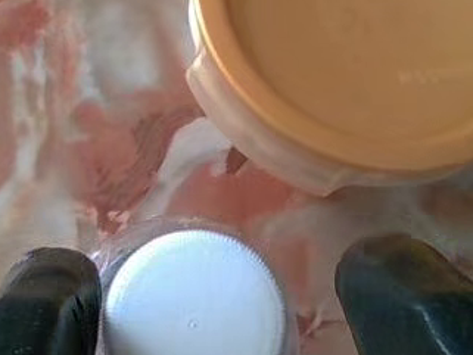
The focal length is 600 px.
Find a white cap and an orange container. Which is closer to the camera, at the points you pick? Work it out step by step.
White cap: pixel (193, 308), depth: about 9.1 cm
Orange container: pixel (379, 25), depth: about 19.1 cm
Compare the depths: 9.1 < 19.1
Closer to the camera: white cap
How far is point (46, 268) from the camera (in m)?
0.09
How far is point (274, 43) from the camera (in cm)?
18.3
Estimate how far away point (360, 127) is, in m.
0.18
